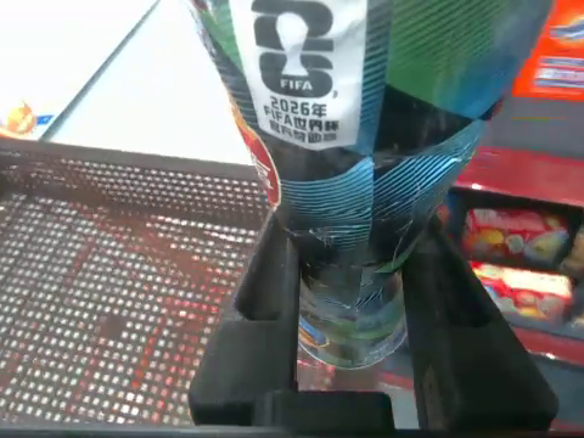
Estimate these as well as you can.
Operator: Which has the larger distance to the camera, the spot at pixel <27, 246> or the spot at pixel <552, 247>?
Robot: The spot at pixel <552, 247>.
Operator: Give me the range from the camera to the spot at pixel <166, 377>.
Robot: 39.7cm.
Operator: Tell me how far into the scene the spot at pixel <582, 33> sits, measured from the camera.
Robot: 30.1cm.
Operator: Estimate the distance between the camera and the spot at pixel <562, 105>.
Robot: 34.4cm.
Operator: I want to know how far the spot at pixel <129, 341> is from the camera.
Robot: 42.0cm.
